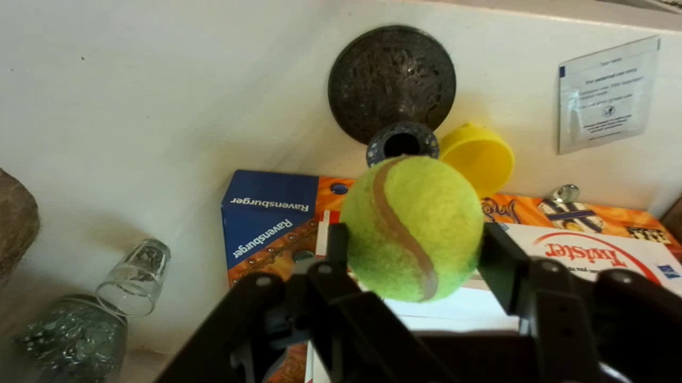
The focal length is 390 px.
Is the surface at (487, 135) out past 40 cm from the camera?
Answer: No.
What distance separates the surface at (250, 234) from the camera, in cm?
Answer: 30.7 cm.
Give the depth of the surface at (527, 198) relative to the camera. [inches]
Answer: 13.6 in.
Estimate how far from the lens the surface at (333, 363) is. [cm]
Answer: 10.7 cm.
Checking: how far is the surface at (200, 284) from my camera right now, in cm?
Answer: 42.7 cm.
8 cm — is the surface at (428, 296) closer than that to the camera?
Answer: No.
